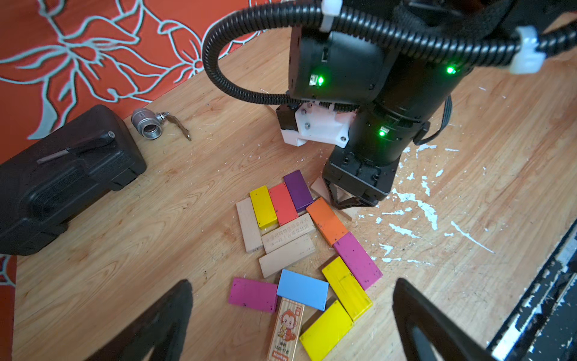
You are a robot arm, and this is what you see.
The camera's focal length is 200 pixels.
the yellow block at (x=343, y=282) offset from the fingertips along pointing direction: 10.0 centimeters
claw tip to the light blue block at (x=301, y=288) distance: 17.4 centimeters
alignment offset from the tool axis to the plain block at (x=253, y=294): left by 4.9 centimeters, down by 15.4 centimeters
the orange block at (x=331, y=227) z distance from camera: 27.8 centimeters
fingertip-to-yellow block at (x=343, y=282) lateral offset: right by 6.2 centimeters
